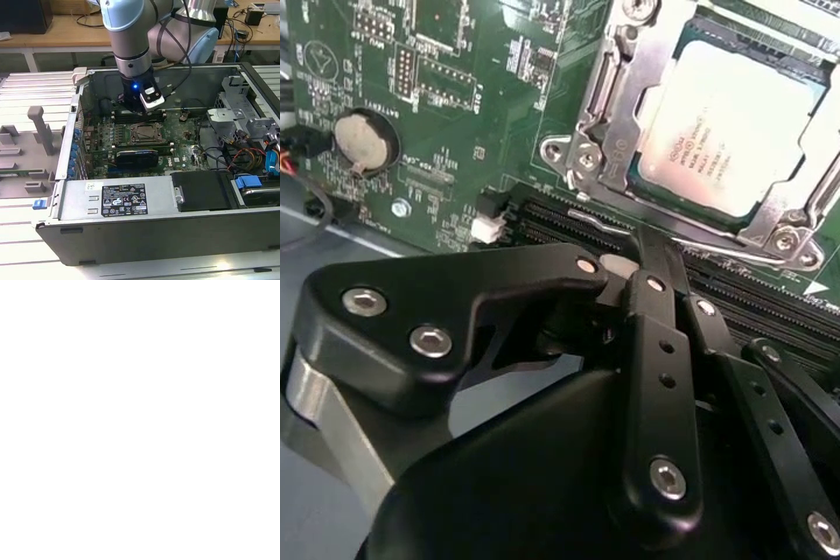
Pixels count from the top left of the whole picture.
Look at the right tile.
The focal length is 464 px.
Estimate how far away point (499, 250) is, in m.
0.102
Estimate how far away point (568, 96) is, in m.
0.146
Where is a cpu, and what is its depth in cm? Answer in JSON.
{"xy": [725, 123], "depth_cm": 13.3}
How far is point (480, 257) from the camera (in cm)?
9.7
